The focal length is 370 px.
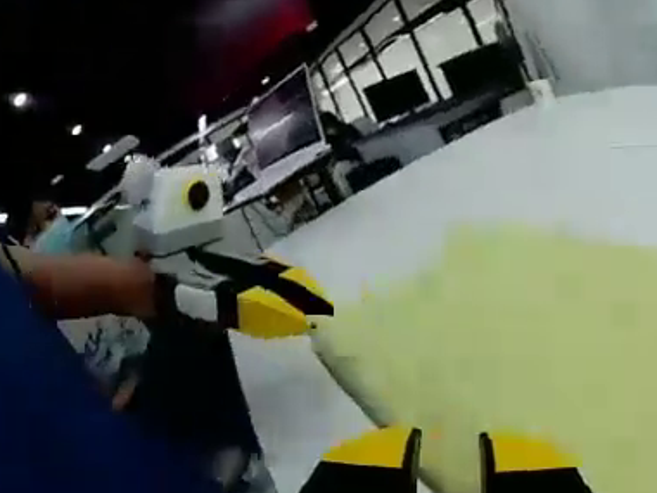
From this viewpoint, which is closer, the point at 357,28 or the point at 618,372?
the point at 618,372

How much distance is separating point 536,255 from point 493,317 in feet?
0.267

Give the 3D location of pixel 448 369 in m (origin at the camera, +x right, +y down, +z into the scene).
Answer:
(0.073, 0.078, 0.213)

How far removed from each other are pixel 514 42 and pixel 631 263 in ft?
8.706

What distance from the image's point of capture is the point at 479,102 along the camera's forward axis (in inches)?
89.60

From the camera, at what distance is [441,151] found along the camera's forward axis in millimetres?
890

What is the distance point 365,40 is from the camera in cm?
488.5

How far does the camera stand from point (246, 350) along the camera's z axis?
1.337 feet

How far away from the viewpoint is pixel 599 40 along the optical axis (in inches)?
66.19

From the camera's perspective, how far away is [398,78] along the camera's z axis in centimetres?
296.6

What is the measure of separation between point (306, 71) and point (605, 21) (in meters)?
2.168

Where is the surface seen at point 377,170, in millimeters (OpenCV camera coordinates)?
(380, -610, 2882)

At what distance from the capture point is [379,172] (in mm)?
2877

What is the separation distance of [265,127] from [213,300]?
0.954 meters

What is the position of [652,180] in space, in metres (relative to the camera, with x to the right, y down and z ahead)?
(0.327, -0.076, 0.265)

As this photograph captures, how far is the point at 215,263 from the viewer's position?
285 millimetres

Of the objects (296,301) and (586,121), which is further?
(586,121)

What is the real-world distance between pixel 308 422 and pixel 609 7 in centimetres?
290.6

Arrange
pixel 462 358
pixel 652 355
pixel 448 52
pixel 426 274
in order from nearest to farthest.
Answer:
pixel 652 355 < pixel 462 358 < pixel 426 274 < pixel 448 52

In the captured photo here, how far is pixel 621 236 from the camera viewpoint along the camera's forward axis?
8.84 inches

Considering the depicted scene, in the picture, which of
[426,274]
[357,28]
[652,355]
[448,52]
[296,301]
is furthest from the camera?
[357,28]

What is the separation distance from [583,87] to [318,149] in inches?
88.50

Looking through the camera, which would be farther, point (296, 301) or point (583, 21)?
point (583, 21)
